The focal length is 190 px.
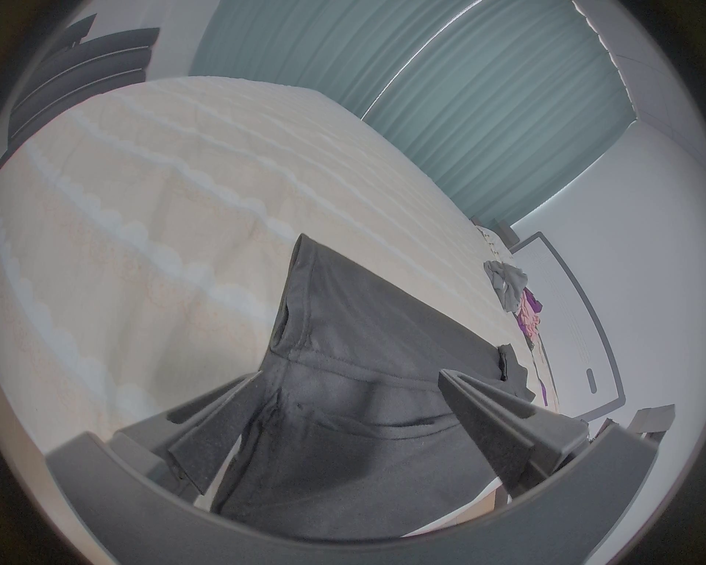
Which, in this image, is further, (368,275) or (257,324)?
(368,275)

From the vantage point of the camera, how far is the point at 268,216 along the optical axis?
15.6cm

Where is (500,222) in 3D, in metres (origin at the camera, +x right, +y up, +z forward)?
(1.518, 0.624, 1.597)

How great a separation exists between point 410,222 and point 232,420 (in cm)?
39.1

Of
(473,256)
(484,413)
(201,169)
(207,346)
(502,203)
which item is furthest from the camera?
(502,203)

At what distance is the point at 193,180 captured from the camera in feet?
0.40

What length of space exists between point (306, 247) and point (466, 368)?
0.24m

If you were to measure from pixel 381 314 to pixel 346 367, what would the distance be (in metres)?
0.06

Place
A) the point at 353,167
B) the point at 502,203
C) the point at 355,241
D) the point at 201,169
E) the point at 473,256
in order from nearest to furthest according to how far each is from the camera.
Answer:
the point at 201,169
the point at 355,241
the point at 353,167
the point at 473,256
the point at 502,203

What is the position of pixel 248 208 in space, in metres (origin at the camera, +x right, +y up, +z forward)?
(-0.089, 0.064, 0.145)

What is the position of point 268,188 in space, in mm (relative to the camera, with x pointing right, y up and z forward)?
(-84, 95, 171)

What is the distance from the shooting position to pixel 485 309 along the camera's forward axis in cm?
40.4

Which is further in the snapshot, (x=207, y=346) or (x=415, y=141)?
(x=415, y=141)

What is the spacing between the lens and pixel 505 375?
0.28 m

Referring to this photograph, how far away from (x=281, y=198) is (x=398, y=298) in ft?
0.52

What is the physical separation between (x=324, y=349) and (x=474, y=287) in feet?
1.47

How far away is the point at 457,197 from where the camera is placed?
1.54 meters

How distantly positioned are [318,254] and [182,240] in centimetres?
10.8

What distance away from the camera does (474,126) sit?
1.04 m

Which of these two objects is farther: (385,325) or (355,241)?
(355,241)

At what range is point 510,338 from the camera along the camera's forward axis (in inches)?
18.12

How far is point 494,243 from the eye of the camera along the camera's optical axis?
1195 millimetres

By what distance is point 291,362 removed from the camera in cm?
11.0
